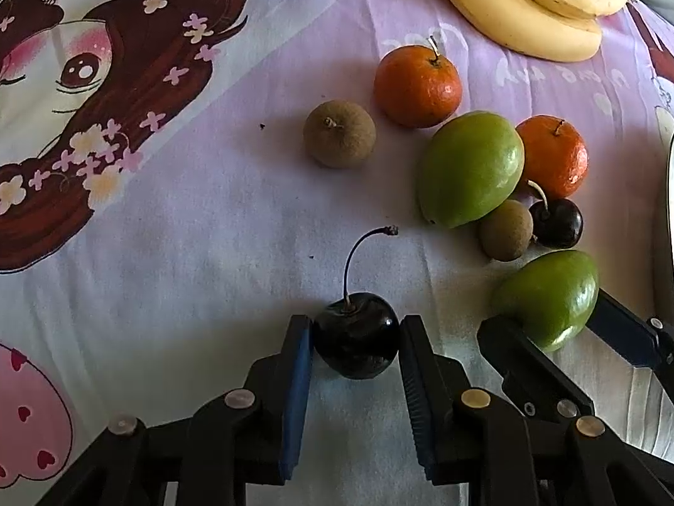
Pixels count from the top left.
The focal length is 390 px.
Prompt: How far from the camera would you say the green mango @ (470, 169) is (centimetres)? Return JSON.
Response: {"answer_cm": 13.4}

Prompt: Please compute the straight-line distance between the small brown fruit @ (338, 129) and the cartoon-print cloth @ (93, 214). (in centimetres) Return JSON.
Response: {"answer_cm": 9.8}

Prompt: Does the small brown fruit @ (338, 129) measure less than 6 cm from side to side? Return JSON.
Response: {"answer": true}

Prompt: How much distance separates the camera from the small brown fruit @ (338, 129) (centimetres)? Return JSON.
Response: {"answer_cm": 13.5}

